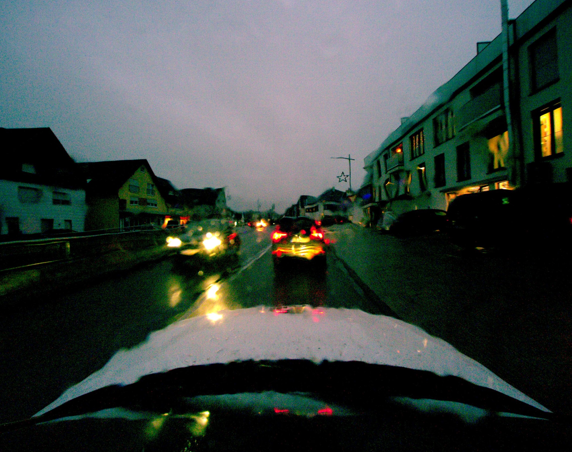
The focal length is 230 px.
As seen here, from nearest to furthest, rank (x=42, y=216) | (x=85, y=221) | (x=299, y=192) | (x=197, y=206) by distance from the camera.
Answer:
(x=299, y=192) < (x=42, y=216) < (x=85, y=221) < (x=197, y=206)

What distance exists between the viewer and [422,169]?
68.3 ft

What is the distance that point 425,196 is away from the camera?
20.1m

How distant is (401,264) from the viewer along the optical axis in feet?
23.3

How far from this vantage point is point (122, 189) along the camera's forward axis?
3454cm

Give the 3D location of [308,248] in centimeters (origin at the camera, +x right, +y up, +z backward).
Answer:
(71, -69, -726)

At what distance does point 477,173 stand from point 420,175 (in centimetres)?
680

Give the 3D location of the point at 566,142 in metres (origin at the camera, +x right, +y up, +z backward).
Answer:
(11.66, 3.42, -9.59)

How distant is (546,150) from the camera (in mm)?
10620

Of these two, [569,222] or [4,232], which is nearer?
[569,222]

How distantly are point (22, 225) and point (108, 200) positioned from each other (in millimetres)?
11280

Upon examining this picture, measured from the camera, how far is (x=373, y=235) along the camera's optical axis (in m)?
16.7

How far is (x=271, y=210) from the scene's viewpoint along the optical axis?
97.4 ft

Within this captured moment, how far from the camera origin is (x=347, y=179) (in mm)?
26314

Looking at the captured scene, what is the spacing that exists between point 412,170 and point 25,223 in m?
38.8

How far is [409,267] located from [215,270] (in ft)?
19.4

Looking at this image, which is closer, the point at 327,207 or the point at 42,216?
the point at 42,216

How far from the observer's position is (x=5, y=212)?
70.9 ft

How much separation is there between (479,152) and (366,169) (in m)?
22.7

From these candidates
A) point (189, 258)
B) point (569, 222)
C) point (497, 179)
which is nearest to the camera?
point (569, 222)

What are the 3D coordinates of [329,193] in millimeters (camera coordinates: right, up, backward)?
(14722, 11020, -78091)

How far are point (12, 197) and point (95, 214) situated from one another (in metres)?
11.8

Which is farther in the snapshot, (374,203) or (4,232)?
(374,203)
